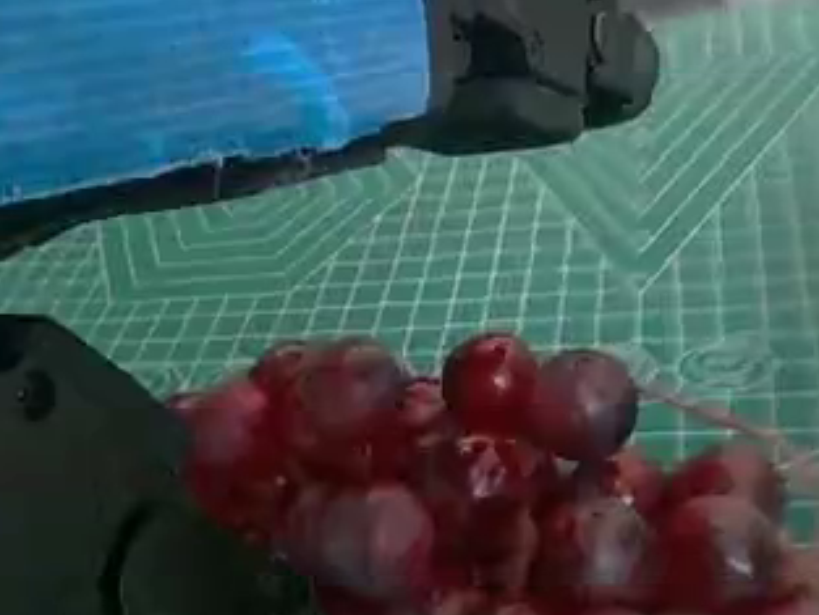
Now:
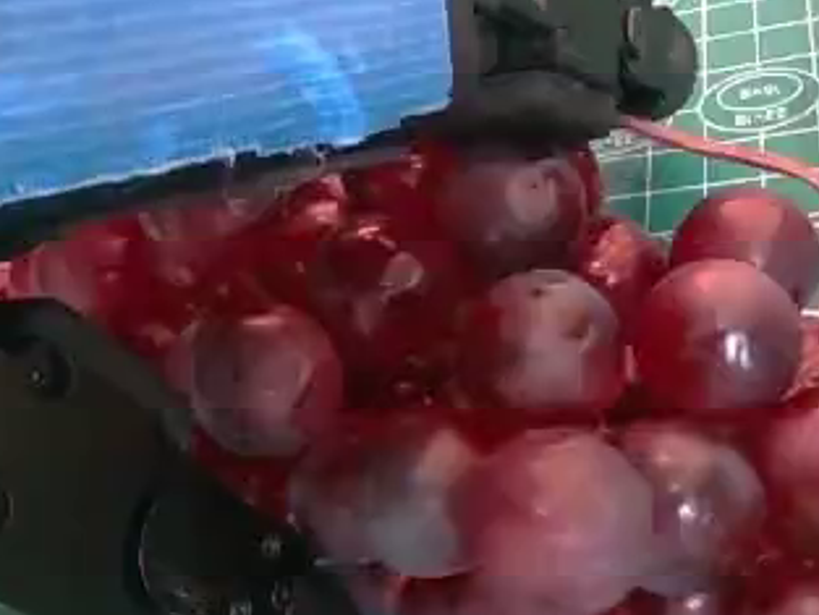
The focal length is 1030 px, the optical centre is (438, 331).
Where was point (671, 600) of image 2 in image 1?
out of view
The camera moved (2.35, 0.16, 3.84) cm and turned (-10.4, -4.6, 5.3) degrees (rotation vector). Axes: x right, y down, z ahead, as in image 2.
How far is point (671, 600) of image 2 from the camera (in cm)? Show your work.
Same point in image 1: out of view, so can't triangulate
Depth: about 10.3 cm
